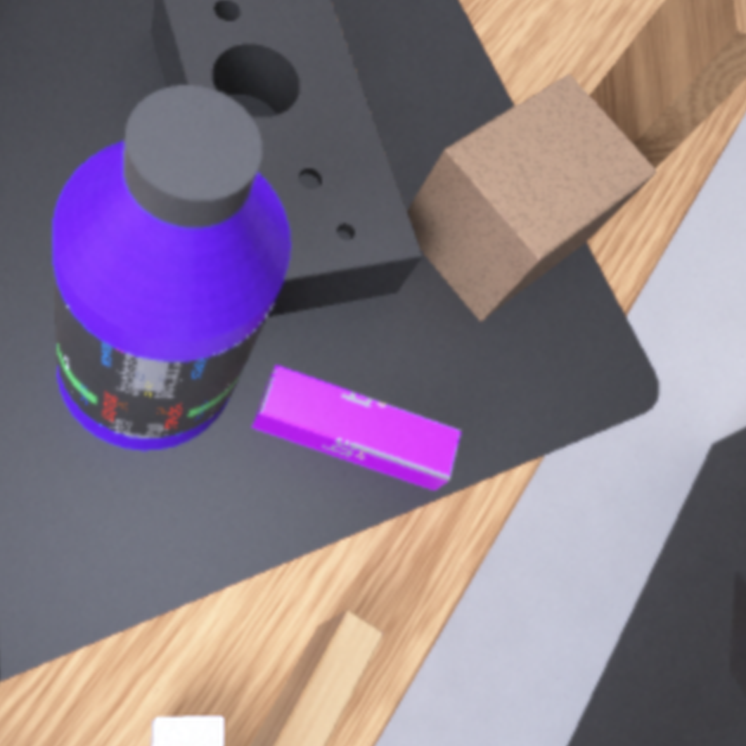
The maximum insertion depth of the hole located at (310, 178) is 0.5 cm.
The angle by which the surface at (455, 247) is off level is 90 degrees.
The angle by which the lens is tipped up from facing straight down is 26 degrees.
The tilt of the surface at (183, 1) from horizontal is 0 degrees.
